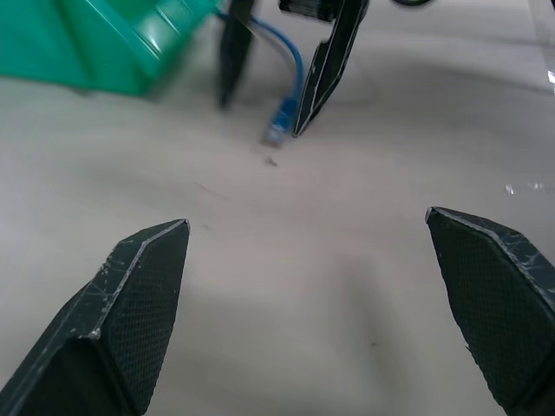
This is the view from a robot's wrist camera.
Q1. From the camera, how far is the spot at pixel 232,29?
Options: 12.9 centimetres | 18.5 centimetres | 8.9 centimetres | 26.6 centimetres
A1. 18.5 centimetres

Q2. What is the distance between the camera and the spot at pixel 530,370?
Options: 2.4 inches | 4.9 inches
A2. 2.4 inches

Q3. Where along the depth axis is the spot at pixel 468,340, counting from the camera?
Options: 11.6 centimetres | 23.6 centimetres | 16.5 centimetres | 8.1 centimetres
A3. 8.1 centimetres

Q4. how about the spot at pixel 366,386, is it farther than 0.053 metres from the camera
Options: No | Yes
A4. Yes

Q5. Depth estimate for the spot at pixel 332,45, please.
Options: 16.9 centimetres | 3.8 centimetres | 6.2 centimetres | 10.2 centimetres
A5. 16.9 centimetres

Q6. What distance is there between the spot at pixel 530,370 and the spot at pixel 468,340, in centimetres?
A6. 2.1 centimetres

